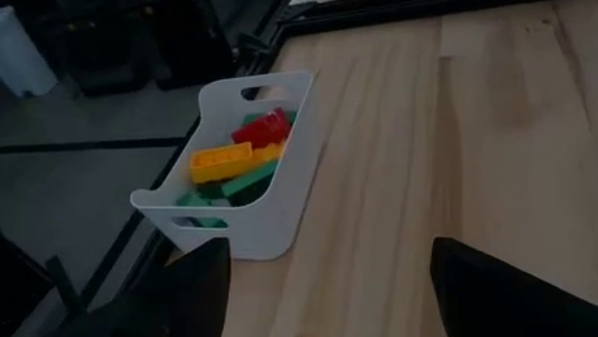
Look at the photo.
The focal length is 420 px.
Seen from the camera, the point at (x=278, y=194) lies further off than the point at (x=111, y=312) by about 287 millimetres.
Measured from the camera, the point at (x=29, y=89) sits behind the point at (x=148, y=112) by 705 millimetres.
The point at (x=338, y=171) is at a depth of 447 millimetres.
The depth of the point at (x=492, y=210) is 356 millimetres.
The camera's distance to the point at (x=330, y=51) comes out to 646 millimetres.
The direct distance between the point at (x=492, y=210) and the point at (x=148, y=112) works out to 2525 millimetres.
Measured in 3D, the distance from the point at (x=330, y=51) to the point at (x=278, y=194) is 360 millimetres.
Taking depth into account, the point at (x=29, y=89) and the point at (x=338, y=171) are 3638 millimetres apart.
